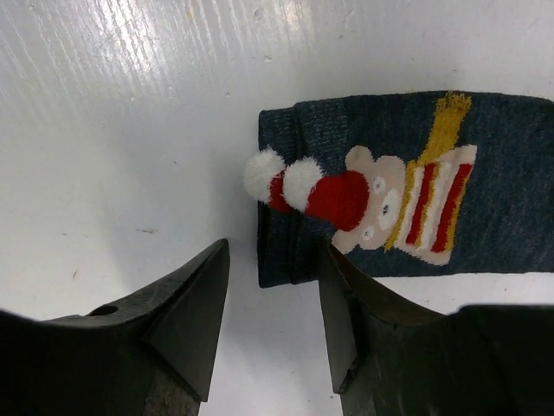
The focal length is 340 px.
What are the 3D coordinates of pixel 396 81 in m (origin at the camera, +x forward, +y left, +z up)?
(0.134, -0.044, 0.049)

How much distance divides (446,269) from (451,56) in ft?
0.302

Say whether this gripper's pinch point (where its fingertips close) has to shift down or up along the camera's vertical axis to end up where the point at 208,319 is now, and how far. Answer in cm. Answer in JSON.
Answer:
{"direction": "down", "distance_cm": 1.8}

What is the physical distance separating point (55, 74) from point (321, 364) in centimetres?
18.1

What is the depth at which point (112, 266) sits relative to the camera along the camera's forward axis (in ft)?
0.499

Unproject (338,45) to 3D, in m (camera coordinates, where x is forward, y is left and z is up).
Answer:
(0.127, -0.021, 0.060)

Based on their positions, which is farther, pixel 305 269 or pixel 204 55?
pixel 305 269

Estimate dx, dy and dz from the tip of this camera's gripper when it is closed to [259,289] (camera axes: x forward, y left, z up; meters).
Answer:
(0.015, 0.007, -0.022)

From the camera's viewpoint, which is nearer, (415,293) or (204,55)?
(204,55)

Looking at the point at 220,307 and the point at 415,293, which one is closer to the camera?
the point at 220,307

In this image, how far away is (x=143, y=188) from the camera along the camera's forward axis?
140mm

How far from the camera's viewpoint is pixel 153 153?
136 mm

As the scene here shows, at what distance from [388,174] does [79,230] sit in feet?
0.432

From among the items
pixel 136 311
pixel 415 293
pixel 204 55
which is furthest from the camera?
pixel 415 293

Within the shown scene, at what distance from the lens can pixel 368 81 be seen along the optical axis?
133 mm

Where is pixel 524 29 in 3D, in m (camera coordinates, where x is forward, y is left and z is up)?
(0.131, -0.093, 0.069)

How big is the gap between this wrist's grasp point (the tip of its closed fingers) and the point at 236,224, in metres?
0.019

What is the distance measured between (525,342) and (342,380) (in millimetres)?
64

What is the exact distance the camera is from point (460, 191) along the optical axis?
14.2 centimetres

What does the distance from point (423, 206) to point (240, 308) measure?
0.098 metres

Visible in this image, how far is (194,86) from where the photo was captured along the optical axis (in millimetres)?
128

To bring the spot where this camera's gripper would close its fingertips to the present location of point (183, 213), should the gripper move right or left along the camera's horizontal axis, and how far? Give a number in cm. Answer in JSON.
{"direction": "left", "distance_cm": 3.8}

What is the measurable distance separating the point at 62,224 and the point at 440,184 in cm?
16.0

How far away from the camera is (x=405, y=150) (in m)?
0.134

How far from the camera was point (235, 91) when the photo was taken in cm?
13.0

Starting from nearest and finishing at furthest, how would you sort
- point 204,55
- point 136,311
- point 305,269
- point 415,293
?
point 136,311
point 204,55
point 305,269
point 415,293

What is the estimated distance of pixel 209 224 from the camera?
149mm
